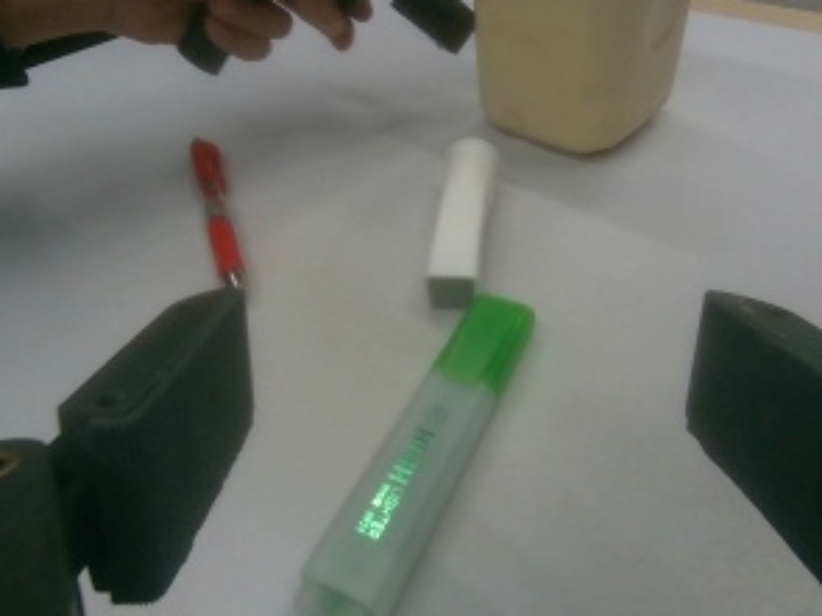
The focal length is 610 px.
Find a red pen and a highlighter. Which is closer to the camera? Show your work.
Red pen: at (204, 149), depth ≈ 32.9 cm
Highlighter: at (371, 544), depth ≈ 15.5 cm
Comparison: 15.5 < 32.9
Answer: highlighter
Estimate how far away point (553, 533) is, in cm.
17.0
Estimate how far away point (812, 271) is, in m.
0.23
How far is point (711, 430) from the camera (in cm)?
9.3
